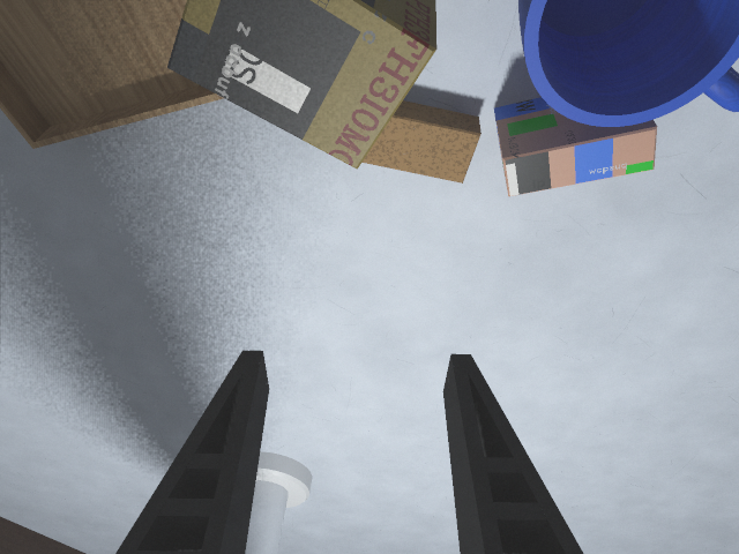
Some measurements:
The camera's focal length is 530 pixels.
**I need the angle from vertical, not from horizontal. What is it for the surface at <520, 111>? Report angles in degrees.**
0

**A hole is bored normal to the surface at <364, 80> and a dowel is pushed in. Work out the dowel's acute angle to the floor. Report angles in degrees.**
90

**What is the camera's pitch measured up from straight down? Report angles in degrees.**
44

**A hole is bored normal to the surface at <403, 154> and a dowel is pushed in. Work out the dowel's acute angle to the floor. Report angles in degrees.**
90

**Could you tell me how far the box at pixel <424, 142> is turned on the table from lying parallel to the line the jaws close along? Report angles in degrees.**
9

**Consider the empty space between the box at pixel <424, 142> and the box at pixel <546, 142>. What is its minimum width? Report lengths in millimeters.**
7

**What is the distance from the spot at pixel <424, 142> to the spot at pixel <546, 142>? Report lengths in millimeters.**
58

